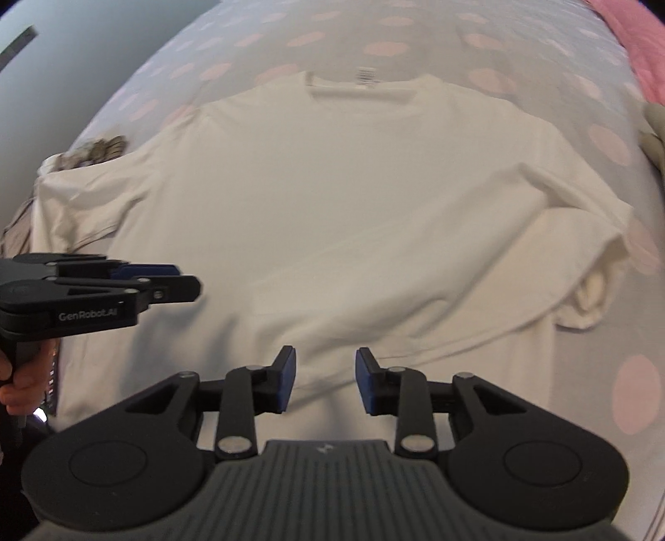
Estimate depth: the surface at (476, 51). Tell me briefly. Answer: Estimated at 363 millimeters.
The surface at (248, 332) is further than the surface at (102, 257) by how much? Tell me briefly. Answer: by 60 millimeters
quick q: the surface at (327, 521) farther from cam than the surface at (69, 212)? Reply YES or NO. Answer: NO
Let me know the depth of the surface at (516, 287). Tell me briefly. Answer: I'd say 206 millimeters.
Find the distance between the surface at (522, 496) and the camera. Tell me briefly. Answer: Roughly 38 millimeters.
